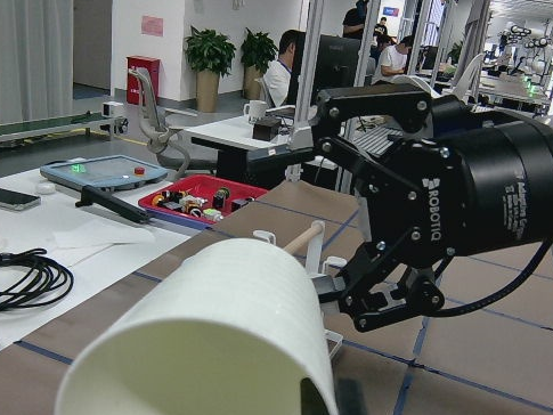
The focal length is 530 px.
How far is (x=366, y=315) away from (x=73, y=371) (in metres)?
0.209

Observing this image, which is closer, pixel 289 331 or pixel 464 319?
pixel 289 331

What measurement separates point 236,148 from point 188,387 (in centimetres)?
206.3

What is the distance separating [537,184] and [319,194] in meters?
1.160

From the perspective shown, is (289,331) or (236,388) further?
(236,388)

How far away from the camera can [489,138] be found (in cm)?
29.6

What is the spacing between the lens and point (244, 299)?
15.0 centimetres

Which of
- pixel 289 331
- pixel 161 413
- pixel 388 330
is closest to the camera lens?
pixel 289 331

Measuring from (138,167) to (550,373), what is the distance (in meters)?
1.217

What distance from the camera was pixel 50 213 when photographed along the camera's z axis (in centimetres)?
127.0

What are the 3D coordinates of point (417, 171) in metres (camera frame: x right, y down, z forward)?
(0.081, -0.020, 0.299)

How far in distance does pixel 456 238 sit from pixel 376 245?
0.152 ft

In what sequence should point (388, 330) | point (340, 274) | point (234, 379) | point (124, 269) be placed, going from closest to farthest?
1. point (234, 379)
2. point (340, 274)
3. point (388, 330)
4. point (124, 269)

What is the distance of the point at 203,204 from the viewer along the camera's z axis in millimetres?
1364

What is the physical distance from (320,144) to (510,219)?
11.2 cm

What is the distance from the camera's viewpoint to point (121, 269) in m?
1.066

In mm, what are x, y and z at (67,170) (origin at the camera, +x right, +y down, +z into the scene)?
(-572, -101, 1480)

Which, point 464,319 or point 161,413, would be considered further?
point 464,319

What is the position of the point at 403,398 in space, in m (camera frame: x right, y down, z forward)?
(0.165, 0.249, 0.677)

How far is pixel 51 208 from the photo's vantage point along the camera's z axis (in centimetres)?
130.8

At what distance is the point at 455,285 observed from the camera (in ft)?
3.308

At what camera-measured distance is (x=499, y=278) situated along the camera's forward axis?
1.062 meters

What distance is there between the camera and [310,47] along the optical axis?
53.43 inches
